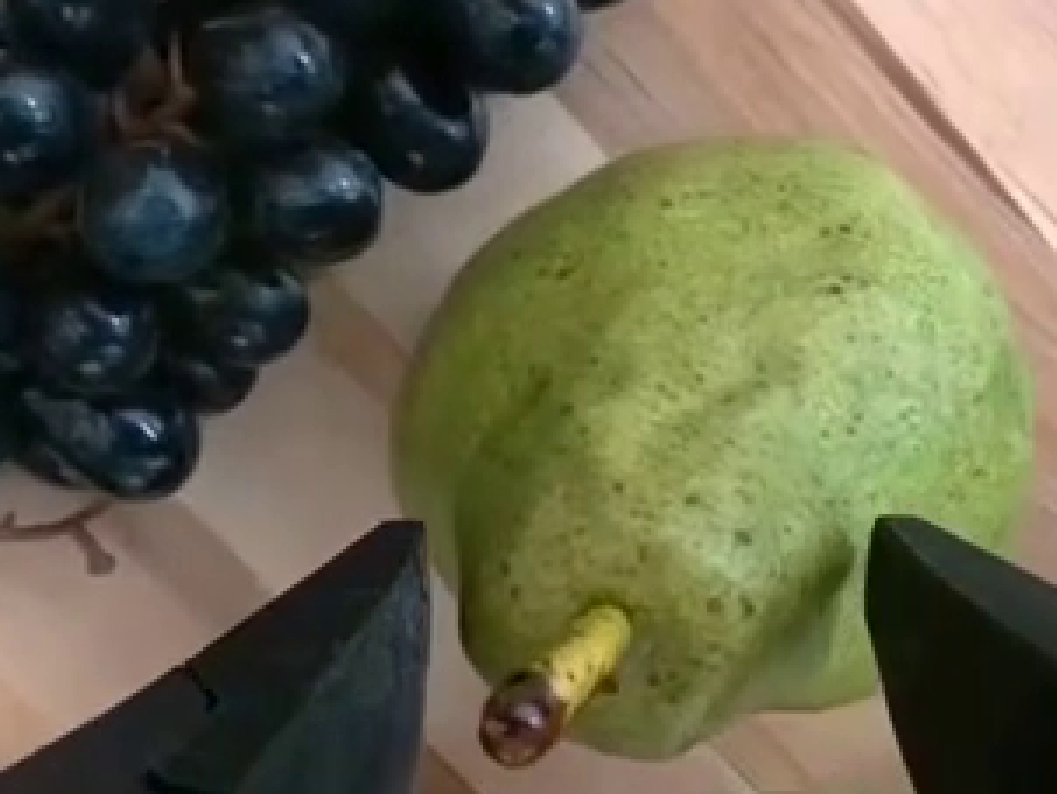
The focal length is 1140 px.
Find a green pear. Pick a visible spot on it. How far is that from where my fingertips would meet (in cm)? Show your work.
Where the fingertips would meet: at (671, 558), depth ≈ 10.9 cm
Green pear: at (715, 421), depth ≈ 10.7 cm
Ahead = object depth - fingertip depth = 10.7 - 10.9 = -0.2 cm
Right of the fingertips ≈ 0.4 cm
Down from the fingertips ≈ -1.3 cm
Distance = sqrt(ahead^2 + right^2 + down^2) = sqrt((-0.2)^2 + 0.4^2 + (-1.3)^2) = 1.4 cm
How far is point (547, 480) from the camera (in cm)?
10.7
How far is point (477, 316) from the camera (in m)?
0.128
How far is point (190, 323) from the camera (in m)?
0.150
